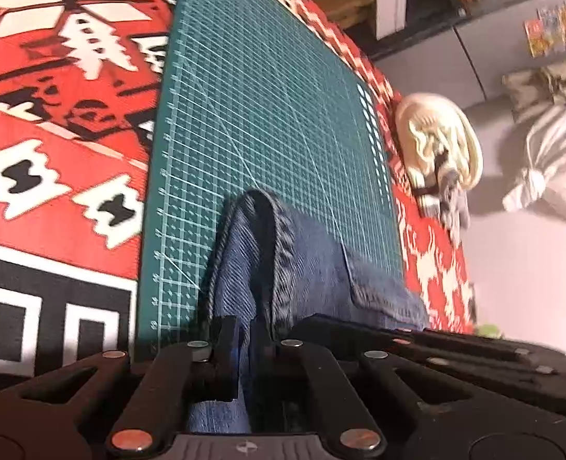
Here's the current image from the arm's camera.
### I'd like to know the distance between pixel column 484, row 99 and pixel column 190, row 203.
[A] 1.221 meters
[B] 1.858 meters
B

### Estimate depth: pixel column 190, row 203.
[A] 1.585 meters
[B] 0.376 meters
[C] 0.772 meters
[D] 0.183 meters
D

### Can you tell how far pixel column 484, row 99 is from the camera?
[A] 1.608 meters
[B] 3.047 meters
A

### Is pixel column 490, row 162 at less than 2.7 meters from the camera?
[A] No
[B] Yes
B

### Between pixel column 490, row 162 and pixel column 8, row 87, what's the distance?
[A] 8.359 meters
[B] 3.987 meters
[C] 1.901 meters
C

### Between pixel column 133, row 56 and pixel column 132, row 253, what's the distance?
[A] 0.545 meters
[B] 0.182 meters
[C] 0.105 meters
[D] 0.315 meters
C

